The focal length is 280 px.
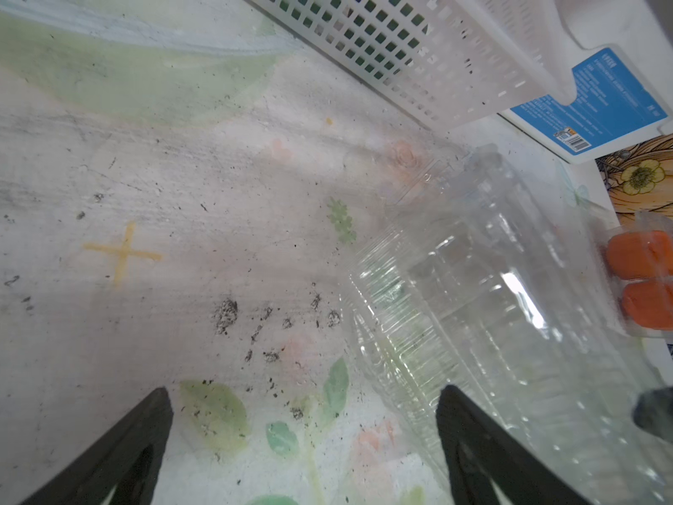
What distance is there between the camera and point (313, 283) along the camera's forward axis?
0.19 meters

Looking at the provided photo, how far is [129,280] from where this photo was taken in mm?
130

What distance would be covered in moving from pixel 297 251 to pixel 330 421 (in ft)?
0.32

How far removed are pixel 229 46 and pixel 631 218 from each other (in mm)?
791

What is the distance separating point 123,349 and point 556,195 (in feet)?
1.82

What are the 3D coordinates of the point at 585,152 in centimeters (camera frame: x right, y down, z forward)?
(39.0, -14.9, 48.7)

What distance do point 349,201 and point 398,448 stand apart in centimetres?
16.2

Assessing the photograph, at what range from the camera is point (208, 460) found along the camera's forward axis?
0.431 ft

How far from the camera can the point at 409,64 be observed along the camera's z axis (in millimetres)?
235

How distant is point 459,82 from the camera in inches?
9.42

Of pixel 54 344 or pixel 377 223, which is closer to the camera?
pixel 54 344

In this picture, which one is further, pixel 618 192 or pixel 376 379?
pixel 618 192

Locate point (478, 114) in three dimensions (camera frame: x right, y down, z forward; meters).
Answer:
(0.128, -0.118, 0.270)

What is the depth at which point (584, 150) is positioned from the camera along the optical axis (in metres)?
0.48

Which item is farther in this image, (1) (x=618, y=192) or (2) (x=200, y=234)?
(1) (x=618, y=192)

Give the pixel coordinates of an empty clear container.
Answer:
[481,306]

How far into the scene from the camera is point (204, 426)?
134mm

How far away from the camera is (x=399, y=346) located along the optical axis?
8.41 inches
